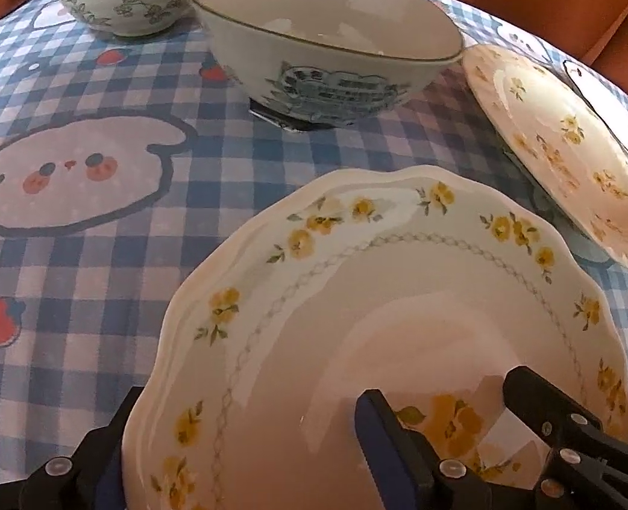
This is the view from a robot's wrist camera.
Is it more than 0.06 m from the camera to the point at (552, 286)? yes
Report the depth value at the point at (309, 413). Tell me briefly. About 0.113 m from the camera.
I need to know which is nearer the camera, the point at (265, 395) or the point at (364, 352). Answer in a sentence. It's the point at (265, 395).
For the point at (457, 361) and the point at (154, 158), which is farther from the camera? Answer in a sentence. The point at (154, 158) is the more distant one.
